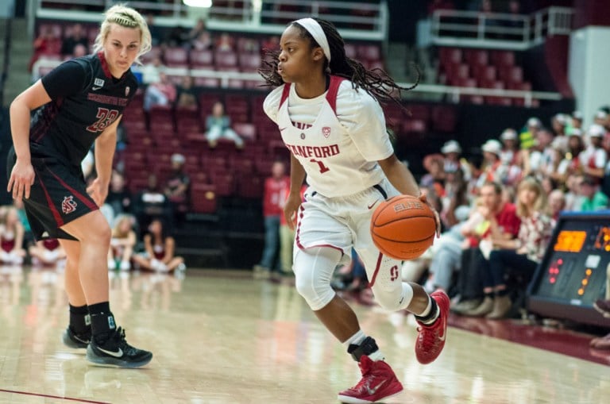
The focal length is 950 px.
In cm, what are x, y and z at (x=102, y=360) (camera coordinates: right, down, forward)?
(-105, 82, 491)

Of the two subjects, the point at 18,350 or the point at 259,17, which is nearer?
the point at 18,350

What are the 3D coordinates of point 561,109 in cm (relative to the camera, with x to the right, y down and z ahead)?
(494, -179, 1830)

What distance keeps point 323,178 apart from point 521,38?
62.0 ft

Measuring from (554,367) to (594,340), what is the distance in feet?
4.78

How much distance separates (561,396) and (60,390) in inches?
95.2

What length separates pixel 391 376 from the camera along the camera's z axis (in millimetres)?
4316

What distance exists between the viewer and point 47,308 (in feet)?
25.6

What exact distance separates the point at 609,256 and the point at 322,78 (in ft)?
14.1

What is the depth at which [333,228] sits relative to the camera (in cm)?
445

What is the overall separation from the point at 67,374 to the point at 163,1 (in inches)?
719

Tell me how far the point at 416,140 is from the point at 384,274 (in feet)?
44.3

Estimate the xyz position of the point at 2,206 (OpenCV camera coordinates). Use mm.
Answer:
(-4877, 77, 15344)

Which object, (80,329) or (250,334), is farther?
(250,334)

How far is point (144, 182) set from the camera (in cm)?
1625

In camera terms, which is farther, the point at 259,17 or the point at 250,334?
the point at 259,17

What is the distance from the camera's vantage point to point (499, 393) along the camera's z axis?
187 inches

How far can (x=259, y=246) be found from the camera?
16062 millimetres

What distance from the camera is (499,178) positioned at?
12.7 meters

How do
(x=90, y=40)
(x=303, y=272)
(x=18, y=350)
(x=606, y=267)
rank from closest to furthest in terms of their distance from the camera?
(x=303, y=272) → (x=18, y=350) → (x=606, y=267) → (x=90, y=40)

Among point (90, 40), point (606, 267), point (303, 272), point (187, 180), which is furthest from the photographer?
point (90, 40)

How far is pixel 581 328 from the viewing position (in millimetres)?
8453

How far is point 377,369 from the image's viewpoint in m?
4.30
